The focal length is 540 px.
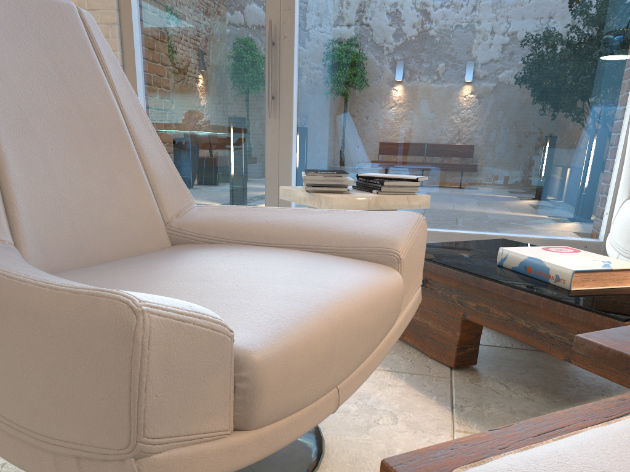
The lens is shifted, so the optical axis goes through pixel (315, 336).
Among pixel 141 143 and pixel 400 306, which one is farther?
pixel 141 143

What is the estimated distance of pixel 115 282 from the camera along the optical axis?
1.02 metres

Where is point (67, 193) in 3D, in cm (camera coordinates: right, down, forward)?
(-56, -32, 121)

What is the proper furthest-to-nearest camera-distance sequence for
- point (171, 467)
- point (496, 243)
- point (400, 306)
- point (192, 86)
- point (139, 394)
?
point (192, 86), point (496, 243), point (400, 306), point (171, 467), point (139, 394)

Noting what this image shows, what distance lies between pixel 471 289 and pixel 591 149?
189 centimetres

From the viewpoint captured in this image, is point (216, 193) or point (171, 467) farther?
point (216, 193)

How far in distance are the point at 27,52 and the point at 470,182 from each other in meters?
2.50

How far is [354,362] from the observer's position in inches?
42.2

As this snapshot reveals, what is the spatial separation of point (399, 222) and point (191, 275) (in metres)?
0.54

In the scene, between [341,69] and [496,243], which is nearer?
[496,243]

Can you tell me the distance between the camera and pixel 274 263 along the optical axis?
1.17 meters

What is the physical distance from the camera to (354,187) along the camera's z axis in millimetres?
2508

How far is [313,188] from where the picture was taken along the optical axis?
7.19 ft

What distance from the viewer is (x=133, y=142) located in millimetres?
1376

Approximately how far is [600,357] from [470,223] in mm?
2455

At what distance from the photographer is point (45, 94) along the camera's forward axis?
3.92 ft

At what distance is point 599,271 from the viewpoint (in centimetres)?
143

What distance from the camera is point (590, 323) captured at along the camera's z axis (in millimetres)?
1262

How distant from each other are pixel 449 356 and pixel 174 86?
262 cm

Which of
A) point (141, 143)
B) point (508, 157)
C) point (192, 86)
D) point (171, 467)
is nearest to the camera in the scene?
point (171, 467)

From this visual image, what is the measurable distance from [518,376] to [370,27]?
2270 mm

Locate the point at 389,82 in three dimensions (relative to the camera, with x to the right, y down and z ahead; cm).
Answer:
(42, -145, 306)

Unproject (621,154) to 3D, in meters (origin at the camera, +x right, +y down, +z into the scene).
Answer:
(1.64, -0.97, 2.87)
